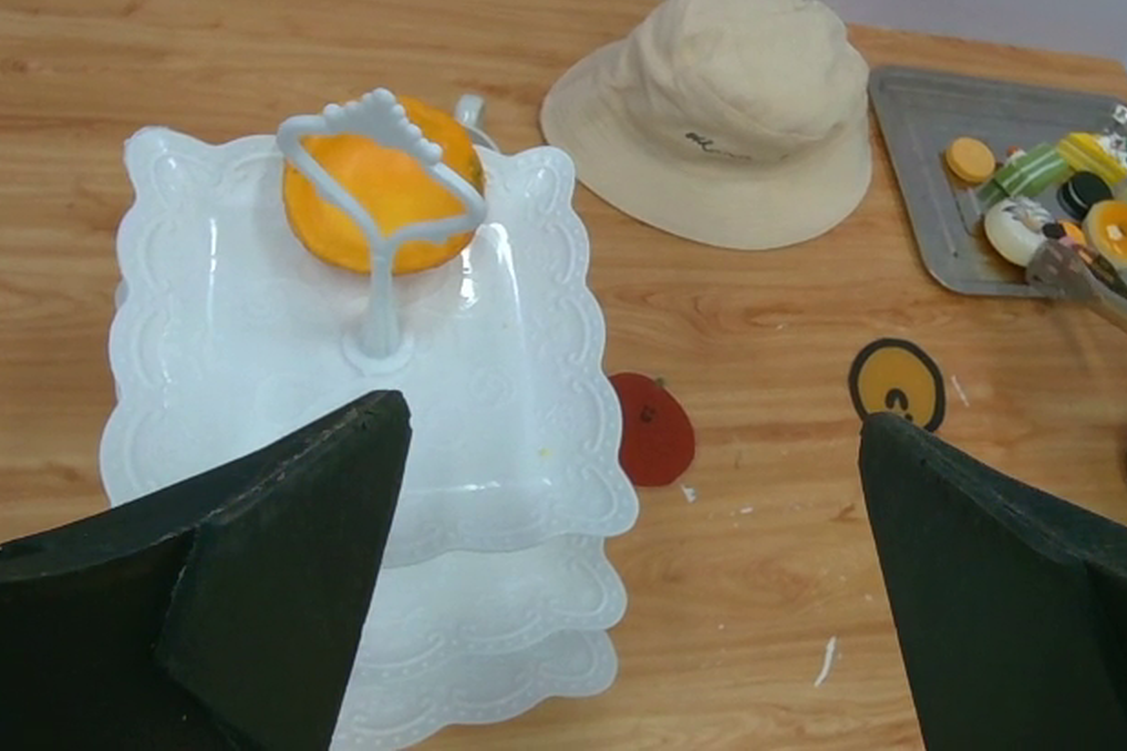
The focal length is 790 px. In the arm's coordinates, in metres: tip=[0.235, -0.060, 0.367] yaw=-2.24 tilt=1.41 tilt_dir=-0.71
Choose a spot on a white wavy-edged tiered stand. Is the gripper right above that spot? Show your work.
White wavy-edged tiered stand: at (237, 360)
Where the gripper would land: (550, 547)
Error right in the image ≈ -0.099 m
Error up in the image ≈ 0.046 m
Image right, in the arm's axes = (cos(yaw), sin(yaw)) = (cos(-2.24), sin(-2.24)) = (-0.620, -0.784)
Image up, in the arm's axes = (-sin(yaw), cos(yaw)) = (0.784, -0.620)
Move = error right × image right + error up × image up = -0.099 × (-0.620, -0.784) + 0.046 × (0.784, -0.620) = (0.097, 0.049) m
Goal = tip + move = (0.235, -0.060) + (0.097, 0.049) = (0.332, -0.011) m
Distance to move = √(0.097² + 0.049²) = 0.109 m
Lined up (within 0.02 m)? 0.109 ≥ 0.02, so no
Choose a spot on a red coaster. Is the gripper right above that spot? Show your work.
Red coaster: at (657, 423)
Where the gripper would land: (550, 547)
Error right in the image ≈ 0.103 m
Error up in the image ≈ 0.157 m
Image right, in the arm's axes = (cos(yaw), sin(yaw)) = (cos(-2.24), sin(-2.24)) = (-0.620, -0.784)
Image up, in the arm's axes = (-sin(yaw), cos(yaw)) = (0.784, -0.620)
Move = error right × image right + error up × image up = 0.103 × (-0.620, -0.784) + 0.157 × (0.784, -0.620) = (0.059, -0.178) m
Goal = tip + move = (0.235, -0.060) + (0.059, -0.178) = (0.294, -0.238) m
Distance to move = √(0.059² + (-0.178)²) = 0.188 m
Lined up (within 0.02 m)? 0.188 ≥ 0.02, so no
